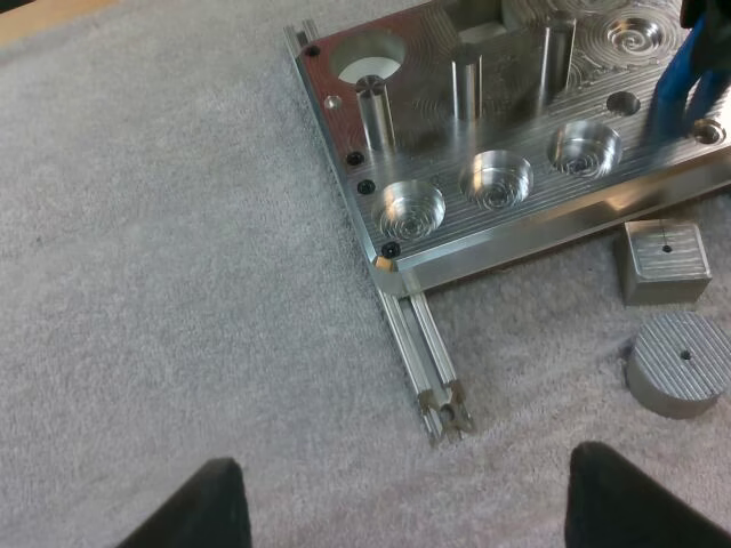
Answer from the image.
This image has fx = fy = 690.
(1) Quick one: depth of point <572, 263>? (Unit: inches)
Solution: 16.6in.
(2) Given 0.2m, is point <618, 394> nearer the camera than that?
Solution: No.
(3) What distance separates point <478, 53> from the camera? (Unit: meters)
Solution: 0.376m.
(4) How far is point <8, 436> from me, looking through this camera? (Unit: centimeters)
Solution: 41.5cm.
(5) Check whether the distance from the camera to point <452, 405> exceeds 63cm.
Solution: No.
